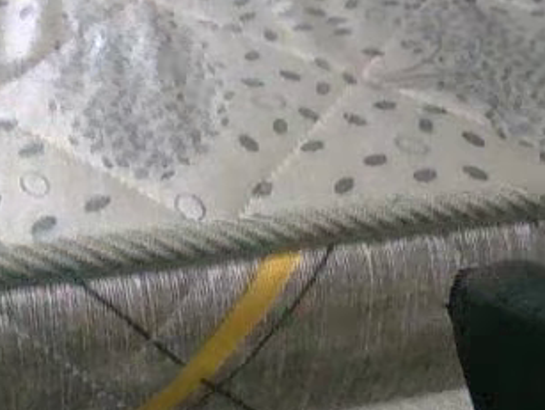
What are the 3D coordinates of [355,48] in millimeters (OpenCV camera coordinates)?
(33, -63, 305)

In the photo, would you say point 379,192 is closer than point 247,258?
No

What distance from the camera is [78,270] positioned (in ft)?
0.65

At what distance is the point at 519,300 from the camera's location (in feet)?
0.29

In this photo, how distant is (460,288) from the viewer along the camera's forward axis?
0.346 ft

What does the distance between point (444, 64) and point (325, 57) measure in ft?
0.16

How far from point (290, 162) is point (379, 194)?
0.101ft

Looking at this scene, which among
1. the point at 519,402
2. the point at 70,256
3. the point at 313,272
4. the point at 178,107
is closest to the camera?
the point at 519,402

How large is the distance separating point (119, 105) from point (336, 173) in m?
0.08

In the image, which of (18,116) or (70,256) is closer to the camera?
(70,256)

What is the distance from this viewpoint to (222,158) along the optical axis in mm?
242

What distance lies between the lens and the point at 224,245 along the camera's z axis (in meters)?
0.21

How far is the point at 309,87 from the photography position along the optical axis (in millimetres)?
279

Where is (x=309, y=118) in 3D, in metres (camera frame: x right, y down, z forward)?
(0.013, -0.031, 0.266)

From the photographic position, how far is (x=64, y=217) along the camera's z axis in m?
0.21

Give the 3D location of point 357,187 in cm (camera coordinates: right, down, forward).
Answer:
(2.7, -0.6, 24.5)

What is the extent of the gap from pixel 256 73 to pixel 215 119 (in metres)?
0.03

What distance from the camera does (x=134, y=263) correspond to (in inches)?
8.05

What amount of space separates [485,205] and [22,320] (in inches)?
6.02

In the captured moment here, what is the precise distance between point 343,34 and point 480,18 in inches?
2.72

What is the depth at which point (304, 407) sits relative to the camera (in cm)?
24.0

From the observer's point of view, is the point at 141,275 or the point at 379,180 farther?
the point at 379,180

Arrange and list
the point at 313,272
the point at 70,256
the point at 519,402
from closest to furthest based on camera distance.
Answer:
the point at 519,402 < the point at 70,256 < the point at 313,272
